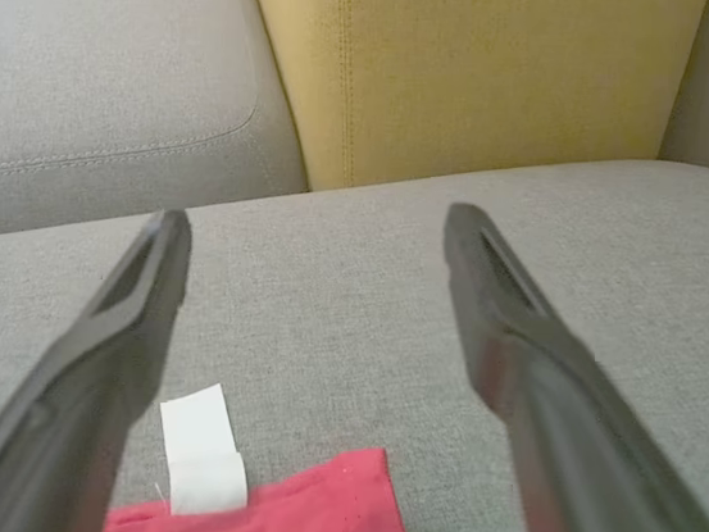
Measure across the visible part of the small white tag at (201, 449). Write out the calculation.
Physical size ≈ 2.5 cm
Endpoints: (167, 453), (234, 447)
Apparent size = √((234 − 167)² + (453 − 447)²) = 67 px
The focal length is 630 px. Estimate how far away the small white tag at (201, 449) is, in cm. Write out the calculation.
Depth = focal length × physical size ÷ apparent size = 630 × 2.5 ÷ 67 = 23.5 cm
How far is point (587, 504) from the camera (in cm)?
6.1
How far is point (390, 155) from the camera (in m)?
0.50
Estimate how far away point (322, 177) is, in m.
0.57
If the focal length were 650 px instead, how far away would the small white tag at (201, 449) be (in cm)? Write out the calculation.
Depth = focal length × physical size ÷ apparent size = 650 × 2.5 ÷ 67 = 24.3 cm
